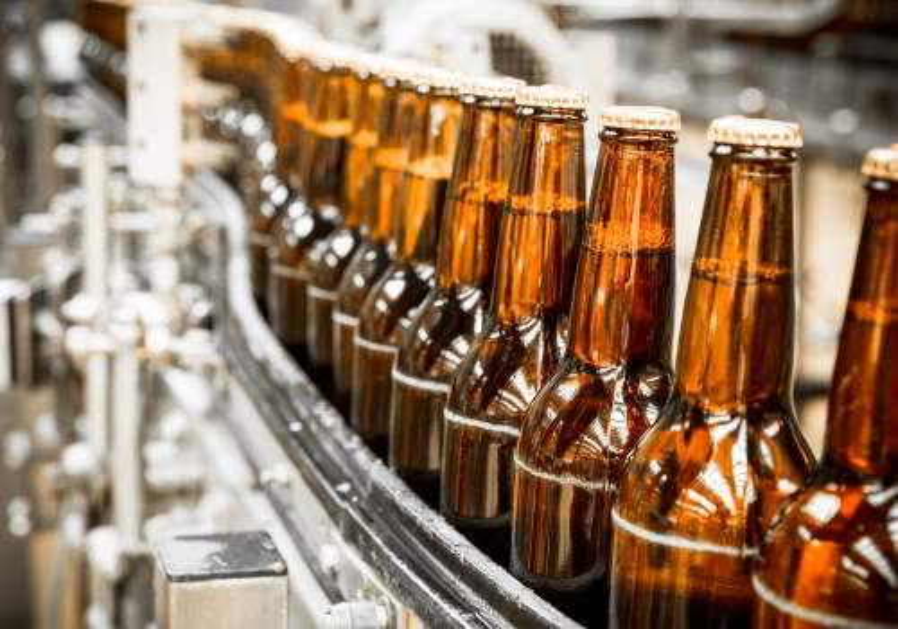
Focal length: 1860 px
**Question:** The metal tube located at (126, 435) — how wide is it in reality in cm?
**Answer:** Roughly 2.2 cm

**Question:** the beer bottle located at (602, 371) vs the gold bottle cap located at (755, 132), which is bigger irl
**Answer:** The beer bottle

**Question:** Please tell me how long the amber glass bottle located at (516, 317) is. Give it in cm.
**Answer:** Roughly 20.3 cm

**Question:** How long is the bottle neck located at (742, 284) in cm?
**Answer:** Roughly 9.8 cm

